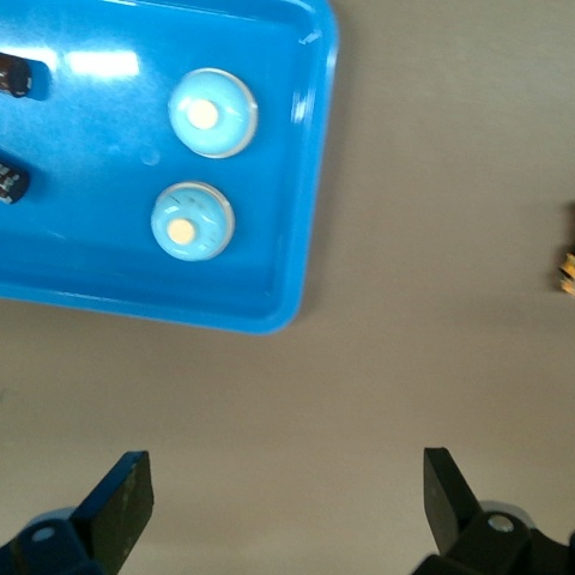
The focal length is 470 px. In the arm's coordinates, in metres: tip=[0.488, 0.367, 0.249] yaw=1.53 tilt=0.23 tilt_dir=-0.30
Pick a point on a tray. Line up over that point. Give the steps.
Tray: at (95, 140)
Where the gripper would land: (319, 262)
Offset right in the image ≈ -0.180 m
Offset up in the image ≈ 0.103 m
Image right, in the arm's axes = (cos(yaw), sin(yaw)) = (cos(1.53), sin(1.53)) = (0.041, 0.999)
Image up, in the arm's axes = (-sin(yaw), cos(yaw)) = (-0.999, 0.041)
Move = offset right * image right + offset up * image up = -0.180 * (0.041, 0.999) + 0.103 * (-0.999, 0.041) = (-0.110, -0.176) m
New position = tip + move = (0.488, 0.367) + (-0.110, -0.176) = (0.378, 0.191) m
Distance to move = sqrt((-0.110)^2 + (-0.176)^2) = 0.208 m
Lined up before moving (within 0.02 m)? 0.208 >= 0.02, so no
